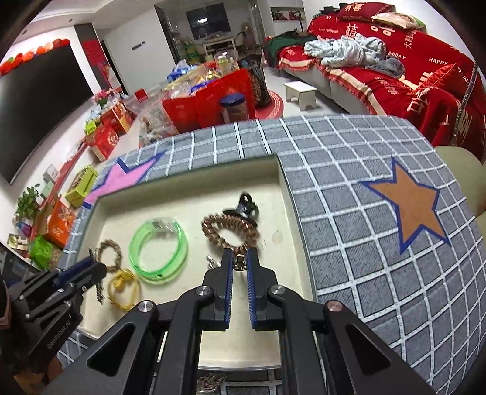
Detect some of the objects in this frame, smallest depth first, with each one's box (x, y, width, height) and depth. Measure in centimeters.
- yellow hair tie: [108, 269, 32, 43], 17.9 cm
- black claw hair clip: [223, 192, 36, 36], 19.1 cm
- brown braided hair tie: [201, 214, 57, 40], 19.2 cm
- green plastic ring: [128, 218, 60, 65], 21.4 cm
- brown braided hair tie: [95, 239, 27, 34], 22.2 cm
- white rectangular tray: [78, 156, 235, 213], 24.2 cm
- white stool: [283, 81, 34, 30], 125.7 cm

